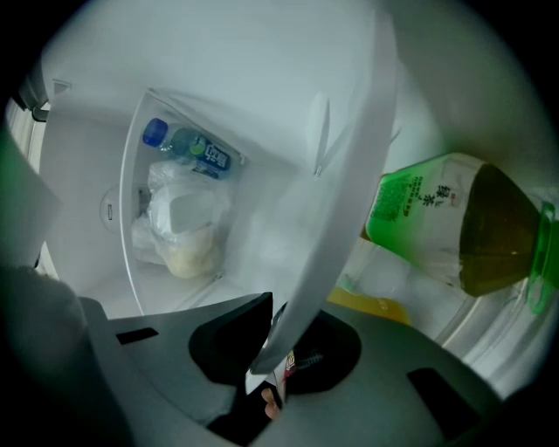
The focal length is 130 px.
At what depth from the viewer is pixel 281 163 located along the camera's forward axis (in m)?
0.293

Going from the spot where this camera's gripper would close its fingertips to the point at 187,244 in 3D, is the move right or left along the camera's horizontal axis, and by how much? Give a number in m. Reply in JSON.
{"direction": "left", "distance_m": 0.169}

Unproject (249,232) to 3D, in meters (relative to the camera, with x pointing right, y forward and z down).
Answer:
(-0.081, 0.356, 0.018)

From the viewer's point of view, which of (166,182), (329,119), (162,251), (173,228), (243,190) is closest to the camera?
(329,119)

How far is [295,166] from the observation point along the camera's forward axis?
0.287 m

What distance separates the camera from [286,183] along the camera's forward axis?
12.14 inches

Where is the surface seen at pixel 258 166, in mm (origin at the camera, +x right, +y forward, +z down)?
(-50, 311, -151)

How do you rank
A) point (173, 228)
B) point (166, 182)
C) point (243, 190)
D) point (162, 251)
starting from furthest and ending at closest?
point (243, 190) → point (162, 251) → point (173, 228) → point (166, 182)

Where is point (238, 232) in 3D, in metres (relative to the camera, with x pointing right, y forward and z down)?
(-0.116, 0.363, 0.019)

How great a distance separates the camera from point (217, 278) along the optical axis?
0.388m

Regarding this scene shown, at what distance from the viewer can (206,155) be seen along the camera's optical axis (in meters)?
0.196

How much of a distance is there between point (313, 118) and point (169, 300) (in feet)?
1.525

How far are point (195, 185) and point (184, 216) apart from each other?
0.187ft

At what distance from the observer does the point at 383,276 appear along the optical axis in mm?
286

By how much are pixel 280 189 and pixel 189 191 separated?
0.658 ft

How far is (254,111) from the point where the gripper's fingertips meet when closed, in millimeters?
175

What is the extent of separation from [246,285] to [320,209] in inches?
12.55

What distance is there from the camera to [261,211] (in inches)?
13.24

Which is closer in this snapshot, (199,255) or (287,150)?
(287,150)

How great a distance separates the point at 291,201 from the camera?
12.38 inches

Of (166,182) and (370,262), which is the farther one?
(370,262)

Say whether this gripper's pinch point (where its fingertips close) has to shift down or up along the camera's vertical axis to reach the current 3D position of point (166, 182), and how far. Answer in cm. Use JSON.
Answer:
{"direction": "up", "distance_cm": 11.7}

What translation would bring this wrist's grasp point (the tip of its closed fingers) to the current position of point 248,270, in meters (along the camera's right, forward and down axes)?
(-0.085, 0.274, 0.081)

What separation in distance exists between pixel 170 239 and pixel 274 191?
0.806 feet

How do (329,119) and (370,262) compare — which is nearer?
(329,119)

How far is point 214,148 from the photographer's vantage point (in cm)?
20.5

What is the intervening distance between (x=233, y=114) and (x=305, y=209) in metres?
0.240
